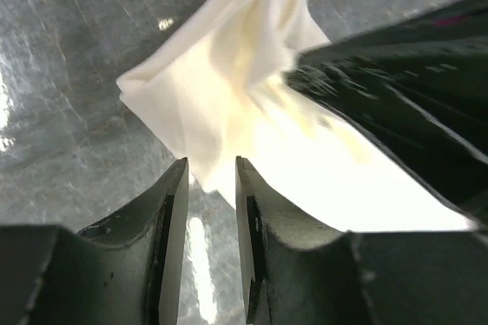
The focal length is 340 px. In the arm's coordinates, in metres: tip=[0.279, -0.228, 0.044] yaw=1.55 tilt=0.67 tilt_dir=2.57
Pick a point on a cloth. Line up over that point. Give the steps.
Cloth: pixel (211, 95)
Going straight down, the gripper lands at: (199, 154)
Gap right in the image ≈ 0.005 m
Gap up in the image ≈ 0.029 m
Image right, in the arm's axes = (cos(yaw), sin(yaw)) = (cos(1.55), sin(1.55)) = (0.021, 1.000)
Image up, in the arm's axes = (-sin(yaw), cos(yaw)) = (-1.000, 0.021)
Move = gap right * image right + gap up * image up = 0.005 * (0.021, 1.000) + 0.029 * (-1.000, 0.021) = (-0.029, 0.006) m
Target = tip + move = (0.279, -0.228) + (-0.029, 0.006) = (0.250, -0.222) m
Distance to move = sqrt((-0.029)^2 + 0.006^2) = 0.030 m
Already lined up (within 0.02 m)? 0.030 >= 0.02, so no
